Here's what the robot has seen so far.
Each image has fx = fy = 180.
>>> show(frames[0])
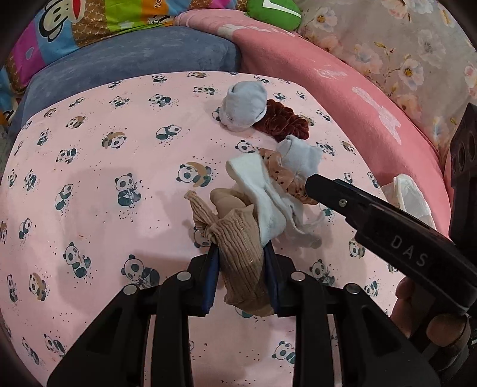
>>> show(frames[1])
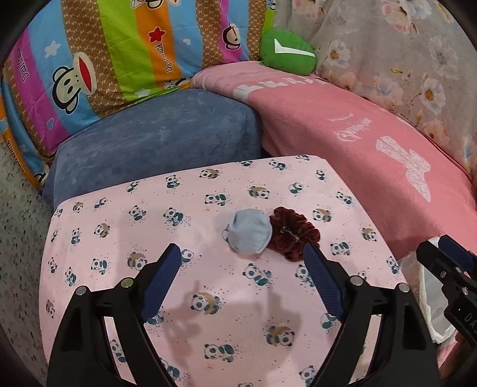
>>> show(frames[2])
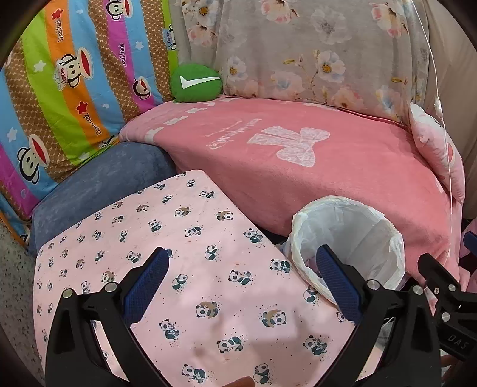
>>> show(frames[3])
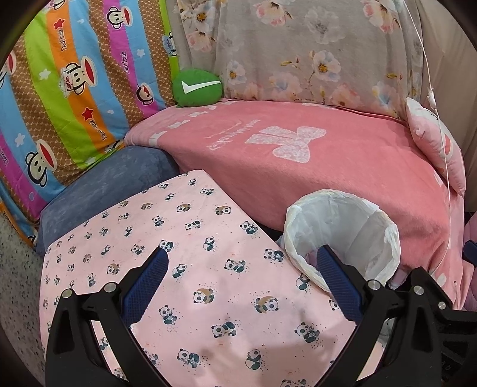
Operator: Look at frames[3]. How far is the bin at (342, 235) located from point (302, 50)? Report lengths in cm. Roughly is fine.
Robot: 89cm
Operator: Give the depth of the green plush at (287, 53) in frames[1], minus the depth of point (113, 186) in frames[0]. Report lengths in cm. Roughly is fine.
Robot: 64cm
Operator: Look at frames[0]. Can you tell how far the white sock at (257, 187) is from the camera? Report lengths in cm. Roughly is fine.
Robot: 12cm
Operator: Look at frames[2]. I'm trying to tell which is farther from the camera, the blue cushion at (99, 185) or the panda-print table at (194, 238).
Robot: the blue cushion
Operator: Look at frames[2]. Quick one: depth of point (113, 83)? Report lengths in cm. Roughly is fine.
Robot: 65cm
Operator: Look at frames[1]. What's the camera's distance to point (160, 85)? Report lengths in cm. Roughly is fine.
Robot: 64cm
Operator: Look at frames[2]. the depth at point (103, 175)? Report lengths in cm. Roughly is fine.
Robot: 60cm
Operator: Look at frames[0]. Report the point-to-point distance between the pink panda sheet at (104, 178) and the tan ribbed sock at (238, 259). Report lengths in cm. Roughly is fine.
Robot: 16cm
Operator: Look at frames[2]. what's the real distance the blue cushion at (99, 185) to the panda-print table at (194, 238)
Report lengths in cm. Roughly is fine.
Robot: 51cm
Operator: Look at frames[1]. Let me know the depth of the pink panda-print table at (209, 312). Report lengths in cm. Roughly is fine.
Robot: 19cm
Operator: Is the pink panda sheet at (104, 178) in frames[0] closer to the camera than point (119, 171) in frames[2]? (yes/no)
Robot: yes
